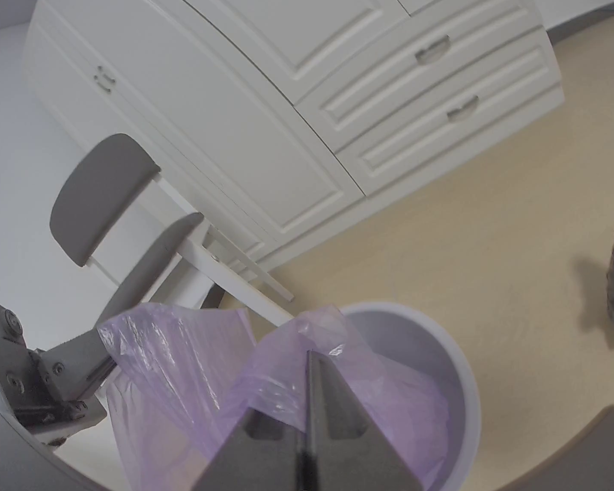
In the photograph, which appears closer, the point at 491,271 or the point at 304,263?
the point at 491,271

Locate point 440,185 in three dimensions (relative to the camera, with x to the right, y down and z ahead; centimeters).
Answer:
(41.8, -18.3, 61.9)

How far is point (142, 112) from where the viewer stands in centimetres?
58.7

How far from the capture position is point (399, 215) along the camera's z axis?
0.673m

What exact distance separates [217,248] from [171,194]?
0.460m

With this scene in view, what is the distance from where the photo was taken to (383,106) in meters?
0.525

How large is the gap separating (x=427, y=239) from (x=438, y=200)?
150 mm

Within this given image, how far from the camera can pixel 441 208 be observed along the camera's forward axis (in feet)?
1.842

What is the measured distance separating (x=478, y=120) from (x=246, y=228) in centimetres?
89.2

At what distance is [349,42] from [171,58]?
0.521 metres

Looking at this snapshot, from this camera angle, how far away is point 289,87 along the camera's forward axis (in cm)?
52.4

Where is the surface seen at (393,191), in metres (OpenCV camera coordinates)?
(0.292, -0.181, 0.709)

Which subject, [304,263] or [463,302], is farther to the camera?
[304,263]

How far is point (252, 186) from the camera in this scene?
75.2cm

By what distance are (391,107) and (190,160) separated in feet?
2.217

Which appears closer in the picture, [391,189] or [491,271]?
[491,271]

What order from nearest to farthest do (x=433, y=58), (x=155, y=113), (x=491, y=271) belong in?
1. (x=491, y=271)
2. (x=433, y=58)
3. (x=155, y=113)

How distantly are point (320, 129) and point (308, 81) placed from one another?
139 millimetres

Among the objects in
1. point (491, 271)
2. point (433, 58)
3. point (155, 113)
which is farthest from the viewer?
point (155, 113)

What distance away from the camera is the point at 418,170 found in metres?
0.647

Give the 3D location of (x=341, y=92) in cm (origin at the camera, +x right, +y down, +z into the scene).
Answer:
(9.5, -40.7, 51.6)

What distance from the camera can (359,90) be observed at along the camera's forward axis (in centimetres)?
50.6

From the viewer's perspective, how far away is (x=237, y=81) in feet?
1.716
